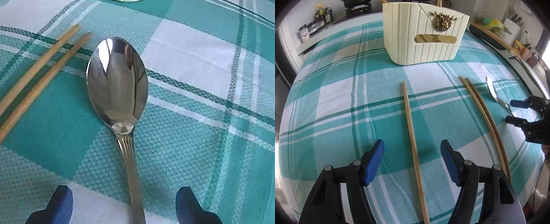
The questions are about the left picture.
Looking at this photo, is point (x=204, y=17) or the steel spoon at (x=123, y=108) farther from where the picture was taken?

Point (x=204, y=17) is further.

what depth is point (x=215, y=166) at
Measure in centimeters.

14.0 centimeters, roughly.

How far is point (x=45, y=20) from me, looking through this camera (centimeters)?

It's about 19.8 centimeters away.

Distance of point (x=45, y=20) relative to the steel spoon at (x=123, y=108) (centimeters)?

Straight line: 12.9 centimeters.

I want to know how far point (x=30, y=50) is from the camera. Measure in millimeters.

About 175 millimeters.

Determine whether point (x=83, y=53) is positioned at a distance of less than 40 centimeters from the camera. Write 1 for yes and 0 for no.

1

